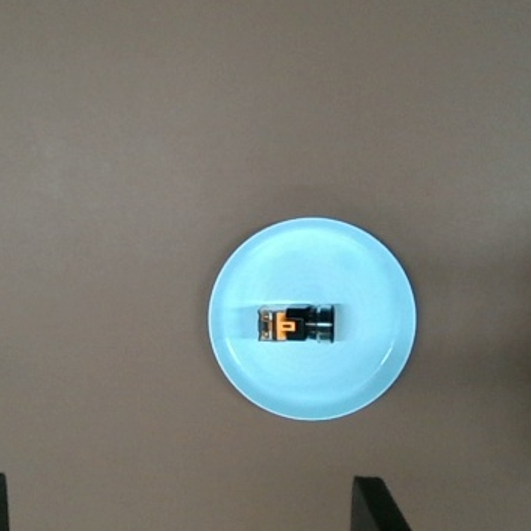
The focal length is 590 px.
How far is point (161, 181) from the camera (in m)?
0.55
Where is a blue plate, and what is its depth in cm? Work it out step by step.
Position in the image: (300, 259)
Opposite edges: (209, 319), (414, 319)
Apparent span = 414 - 209 = 205 px
True span ≈ 18.5 cm
Depth = focal length * true span / apparent span = 590 * 18.5 / 205 = 53.2 cm
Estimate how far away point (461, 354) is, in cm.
53.5
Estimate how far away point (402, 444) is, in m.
0.55
